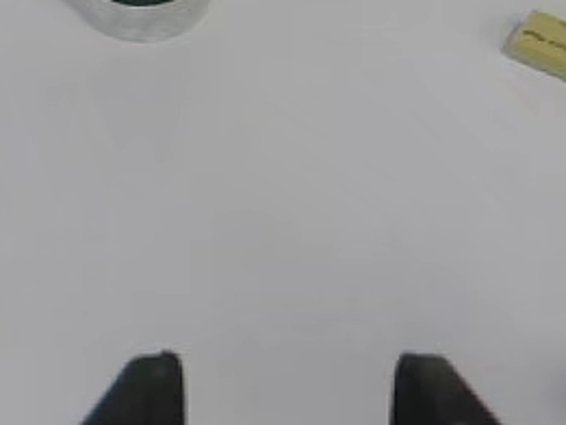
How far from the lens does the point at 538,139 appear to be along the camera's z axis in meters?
0.431

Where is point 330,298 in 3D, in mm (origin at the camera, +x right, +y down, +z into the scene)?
(17, 31, 392)

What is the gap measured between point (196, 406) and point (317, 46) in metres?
0.171

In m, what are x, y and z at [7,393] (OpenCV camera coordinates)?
(-0.095, 0.062, 0.373)

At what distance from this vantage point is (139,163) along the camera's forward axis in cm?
42.6

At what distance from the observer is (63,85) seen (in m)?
0.448

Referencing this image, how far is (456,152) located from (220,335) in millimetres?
123

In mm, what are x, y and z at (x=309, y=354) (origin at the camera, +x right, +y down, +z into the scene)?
(9, 50, 380)

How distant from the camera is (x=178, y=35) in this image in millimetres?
463

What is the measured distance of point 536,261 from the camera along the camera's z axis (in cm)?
40.1

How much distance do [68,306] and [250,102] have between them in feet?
0.378

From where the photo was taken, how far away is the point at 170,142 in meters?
0.432

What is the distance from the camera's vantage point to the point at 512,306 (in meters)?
0.391

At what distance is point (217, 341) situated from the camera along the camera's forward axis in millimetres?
383

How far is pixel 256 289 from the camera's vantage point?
39.5 cm
